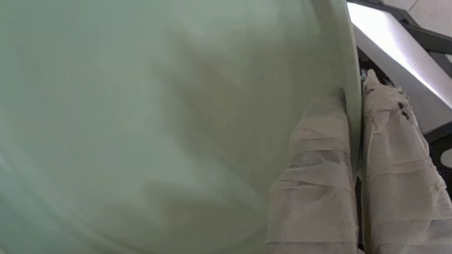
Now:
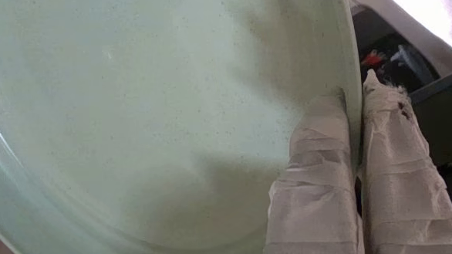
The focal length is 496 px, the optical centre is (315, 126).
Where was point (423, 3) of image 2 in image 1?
[385, 36]
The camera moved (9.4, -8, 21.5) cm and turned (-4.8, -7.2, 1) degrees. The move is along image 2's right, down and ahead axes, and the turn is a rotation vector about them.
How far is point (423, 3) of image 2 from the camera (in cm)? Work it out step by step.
In image 1: (385, 36)
Lens distortion: small
With the camera's turn undone = (385, 36) rotated by (4.8, 7.2, -1) degrees = (450, -13)
Parallax in x = 450 - 423 = 27 px
Pixels from centre = 450 - 315 = 135 px
Depth = (focal length * move right - pixels from centre * move ahead) / parallax = (496 * 9.4 - 135 * 21.5) / 27 = (4662.4 - 2902.5) / 27 = 1759.9 / 27 = 65.2 cm
